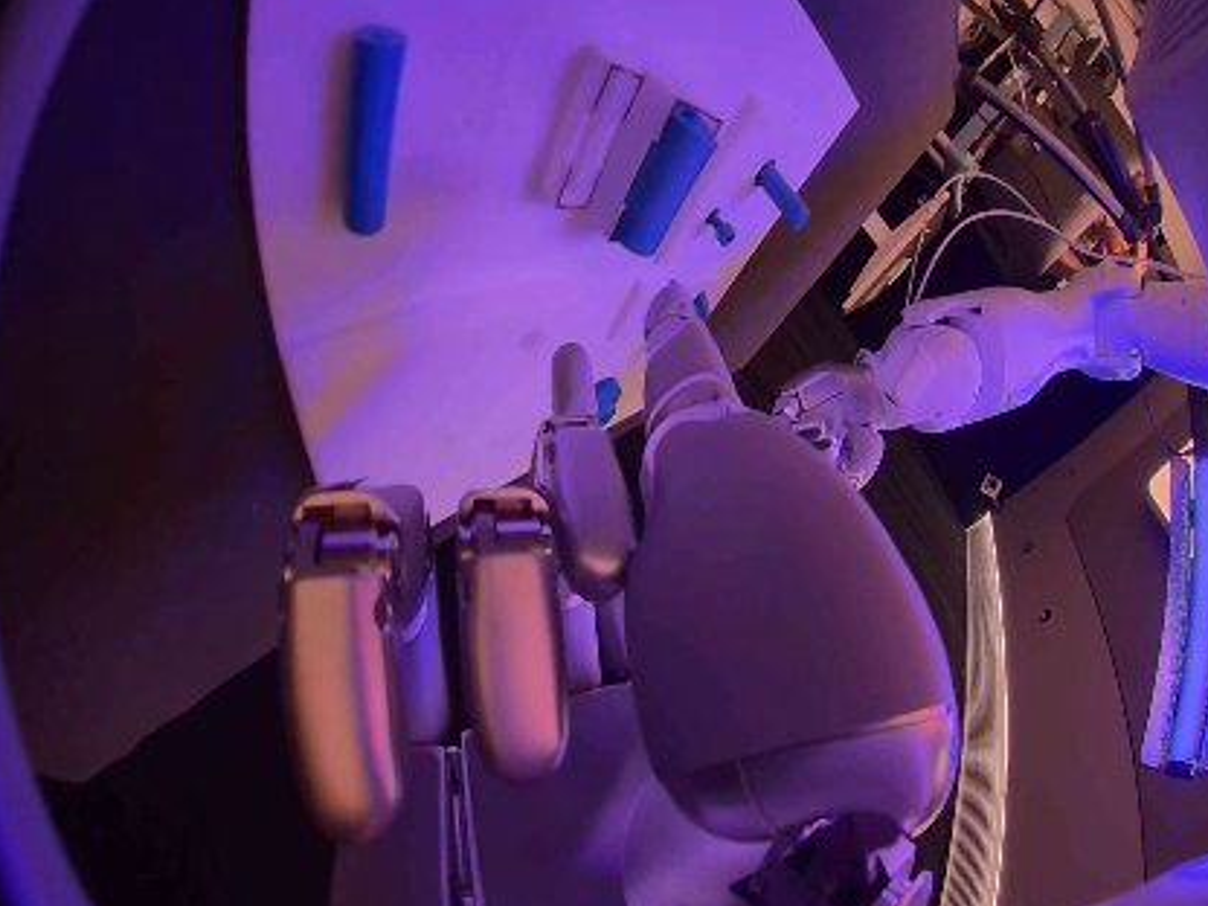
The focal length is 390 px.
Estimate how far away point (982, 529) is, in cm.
249.8
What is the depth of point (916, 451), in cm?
260.5
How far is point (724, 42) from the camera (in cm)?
14.3
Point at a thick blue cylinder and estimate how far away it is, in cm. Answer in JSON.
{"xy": [683, 149], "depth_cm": 14.7}
